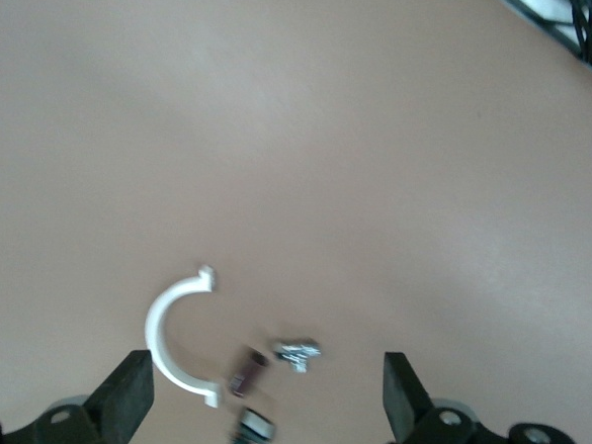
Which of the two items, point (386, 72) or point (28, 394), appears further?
point (28, 394)

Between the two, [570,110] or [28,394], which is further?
[28,394]

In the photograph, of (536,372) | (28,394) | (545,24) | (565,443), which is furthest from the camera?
(28,394)

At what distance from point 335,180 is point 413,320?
218 millimetres

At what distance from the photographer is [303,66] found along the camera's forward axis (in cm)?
50.1

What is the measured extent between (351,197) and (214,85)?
9.18 inches

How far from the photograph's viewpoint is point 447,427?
0.331 feet

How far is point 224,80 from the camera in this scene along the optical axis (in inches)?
20.16

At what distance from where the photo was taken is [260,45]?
502 mm

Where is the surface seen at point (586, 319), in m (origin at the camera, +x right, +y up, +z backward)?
(0.381, -0.128, -0.513)

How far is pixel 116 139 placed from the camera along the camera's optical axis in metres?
0.535

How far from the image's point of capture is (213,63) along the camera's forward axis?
1.675 ft

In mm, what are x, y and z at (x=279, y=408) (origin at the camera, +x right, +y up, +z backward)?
(-24, -272, -568)

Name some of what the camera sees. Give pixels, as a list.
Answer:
- white half ring [155,329]

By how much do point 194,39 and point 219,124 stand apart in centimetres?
11.3

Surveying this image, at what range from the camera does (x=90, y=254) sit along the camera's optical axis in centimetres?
56.1

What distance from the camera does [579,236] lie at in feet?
1.638

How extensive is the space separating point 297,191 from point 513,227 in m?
0.284
